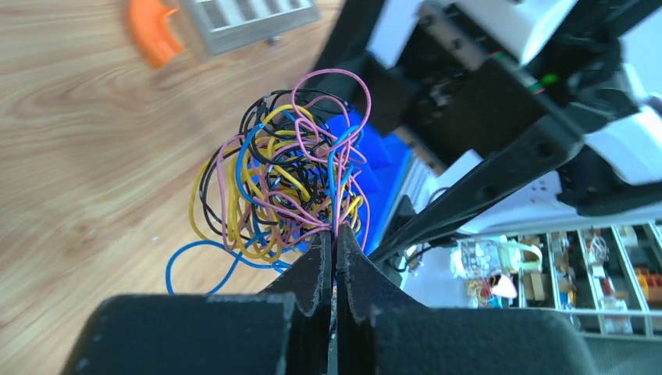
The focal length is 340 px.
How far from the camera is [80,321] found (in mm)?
257

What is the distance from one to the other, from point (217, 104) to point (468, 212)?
331 millimetres

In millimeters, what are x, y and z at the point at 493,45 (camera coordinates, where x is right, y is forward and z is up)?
(76, 164, 71)

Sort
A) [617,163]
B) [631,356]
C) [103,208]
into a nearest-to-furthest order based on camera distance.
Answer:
[103,208], [617,163], [631,356]

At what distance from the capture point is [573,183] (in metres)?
0.467

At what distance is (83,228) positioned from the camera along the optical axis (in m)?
0.269

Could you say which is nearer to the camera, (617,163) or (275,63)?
(617,163)

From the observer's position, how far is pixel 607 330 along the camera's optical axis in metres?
3.841

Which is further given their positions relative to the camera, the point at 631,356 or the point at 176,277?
the point at 631,356

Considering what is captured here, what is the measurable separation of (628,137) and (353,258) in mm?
364

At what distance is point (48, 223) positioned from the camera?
252 mm

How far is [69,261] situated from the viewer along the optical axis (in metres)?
0.258

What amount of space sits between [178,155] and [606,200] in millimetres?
527

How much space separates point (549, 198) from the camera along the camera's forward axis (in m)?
0.500

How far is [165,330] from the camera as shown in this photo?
32 millimetres

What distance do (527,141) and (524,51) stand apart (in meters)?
0.042

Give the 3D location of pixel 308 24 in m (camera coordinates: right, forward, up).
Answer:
(-0.051, 0.601, 0.297)
